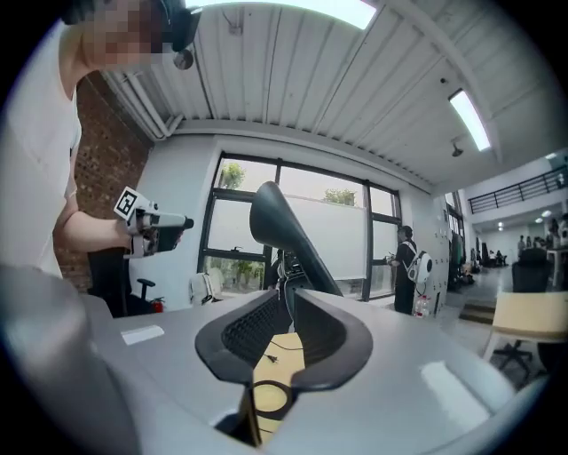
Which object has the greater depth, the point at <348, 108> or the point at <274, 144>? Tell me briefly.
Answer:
The point at <274, 144> sits farther back.
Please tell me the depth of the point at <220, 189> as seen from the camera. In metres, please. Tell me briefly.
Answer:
1.74 m or so.
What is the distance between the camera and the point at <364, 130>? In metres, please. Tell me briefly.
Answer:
The camera is 1.49 m from the point at <364, 130>.
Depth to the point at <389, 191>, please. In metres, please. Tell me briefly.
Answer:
2.38 m.
